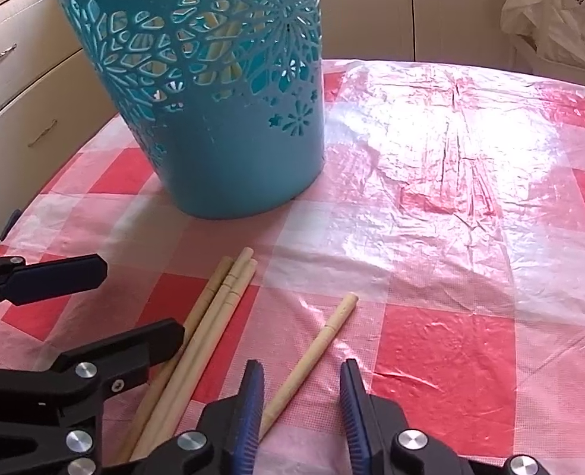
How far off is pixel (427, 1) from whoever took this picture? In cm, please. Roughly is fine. Estimated at 73 cm.
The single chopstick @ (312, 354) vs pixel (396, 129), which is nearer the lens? Going with the single chopstick @ (312, 354).
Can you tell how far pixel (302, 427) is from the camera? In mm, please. Somewhere near 114 mm.
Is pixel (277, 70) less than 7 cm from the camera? No
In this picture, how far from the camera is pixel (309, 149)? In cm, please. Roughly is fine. Roughly 19 cm from the viewpoint.
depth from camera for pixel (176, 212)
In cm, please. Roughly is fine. I'd estimate 21 cm.
